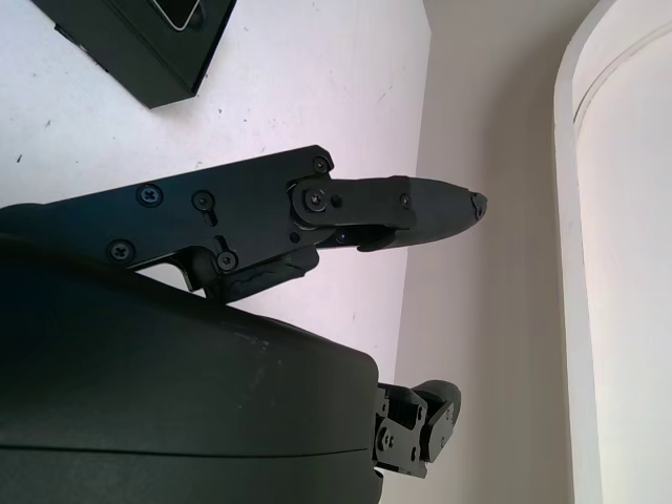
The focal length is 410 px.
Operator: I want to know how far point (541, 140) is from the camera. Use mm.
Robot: 789 mm
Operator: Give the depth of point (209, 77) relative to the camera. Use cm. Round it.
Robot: 30 cm
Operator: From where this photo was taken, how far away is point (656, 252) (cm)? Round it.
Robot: 69 cm
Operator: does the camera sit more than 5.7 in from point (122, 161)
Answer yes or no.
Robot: Yes
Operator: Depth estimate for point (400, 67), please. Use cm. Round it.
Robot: 75 cm
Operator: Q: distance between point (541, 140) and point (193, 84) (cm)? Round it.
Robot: 74 cm
